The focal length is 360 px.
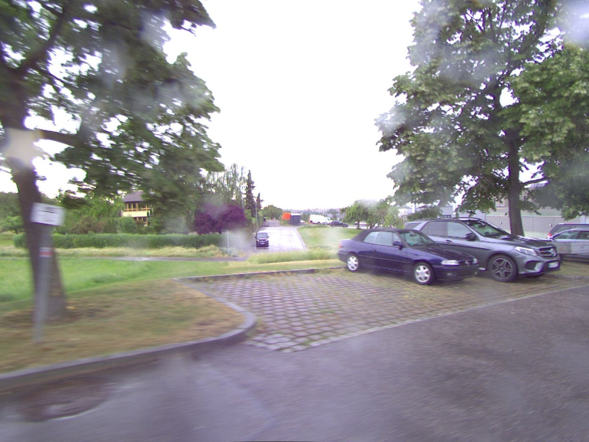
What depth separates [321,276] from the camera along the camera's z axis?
33.5 feet

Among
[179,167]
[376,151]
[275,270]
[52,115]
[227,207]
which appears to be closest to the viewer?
[179,167]

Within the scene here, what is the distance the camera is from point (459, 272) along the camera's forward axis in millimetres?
9365

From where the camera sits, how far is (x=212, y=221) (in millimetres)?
46325

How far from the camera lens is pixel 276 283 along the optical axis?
879cm

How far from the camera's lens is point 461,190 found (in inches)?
509

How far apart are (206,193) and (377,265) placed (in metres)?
45.6

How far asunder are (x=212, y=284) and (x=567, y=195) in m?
12.7

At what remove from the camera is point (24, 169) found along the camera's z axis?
488 centimetres

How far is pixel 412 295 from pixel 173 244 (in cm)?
4104

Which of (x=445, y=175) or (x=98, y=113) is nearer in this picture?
(x=98, y=113)

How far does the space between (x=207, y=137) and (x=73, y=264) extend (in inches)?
992

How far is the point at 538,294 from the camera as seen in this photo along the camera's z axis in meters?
8.17

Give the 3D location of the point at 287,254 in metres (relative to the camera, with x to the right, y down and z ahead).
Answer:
(-0.46, 2.04, 23.19)

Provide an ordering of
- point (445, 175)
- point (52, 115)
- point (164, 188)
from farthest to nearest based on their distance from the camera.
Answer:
1. point (445, 175)
2. point (52, 115)
3. point (164, 188)

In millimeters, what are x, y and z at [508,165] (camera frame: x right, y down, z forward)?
(7499, -1870, 13171)

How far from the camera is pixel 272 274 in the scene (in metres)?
10.0

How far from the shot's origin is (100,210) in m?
50.1

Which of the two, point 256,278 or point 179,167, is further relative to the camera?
point 256,278

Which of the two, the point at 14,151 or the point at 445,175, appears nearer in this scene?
the point at 14,151

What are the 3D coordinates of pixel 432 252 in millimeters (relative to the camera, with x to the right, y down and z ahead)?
(3465, 754, 9333)

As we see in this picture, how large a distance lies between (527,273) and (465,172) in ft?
12.6

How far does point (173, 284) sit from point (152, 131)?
309 cm
